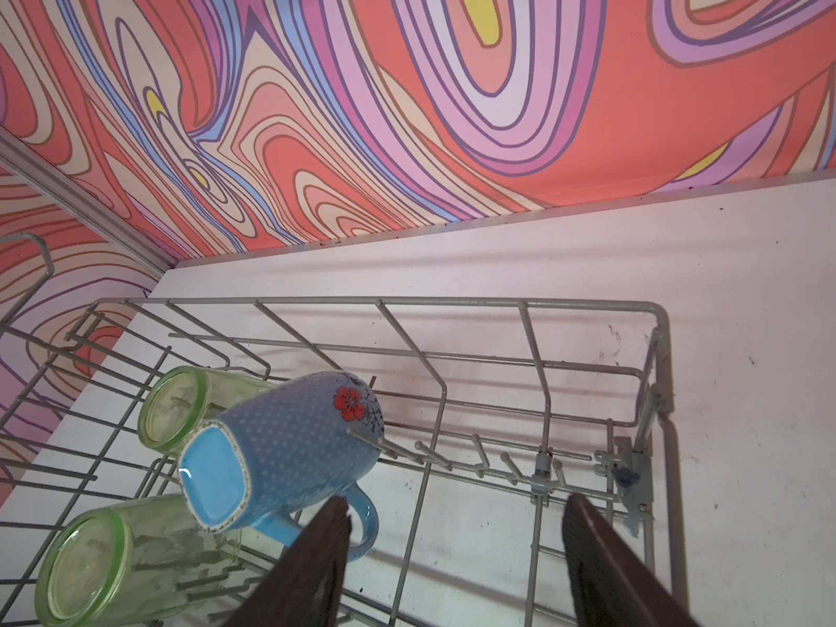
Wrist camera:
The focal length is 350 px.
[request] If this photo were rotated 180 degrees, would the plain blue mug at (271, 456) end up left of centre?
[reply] no
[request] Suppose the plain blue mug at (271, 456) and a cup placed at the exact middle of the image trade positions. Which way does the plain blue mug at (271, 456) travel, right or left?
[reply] right
